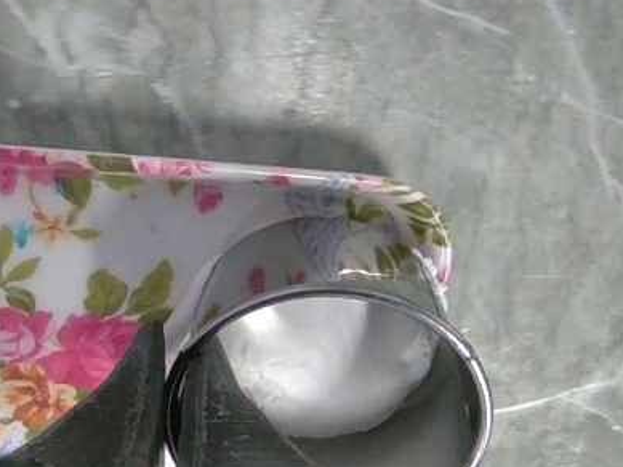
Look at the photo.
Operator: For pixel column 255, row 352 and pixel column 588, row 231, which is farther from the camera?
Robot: pixel column 588, row 231
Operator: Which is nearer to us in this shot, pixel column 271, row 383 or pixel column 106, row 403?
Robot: pixel column 106, row 403
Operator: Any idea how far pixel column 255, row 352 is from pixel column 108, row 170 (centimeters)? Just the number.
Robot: 4.8
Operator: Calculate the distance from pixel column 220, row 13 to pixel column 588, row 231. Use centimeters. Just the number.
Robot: 11.4
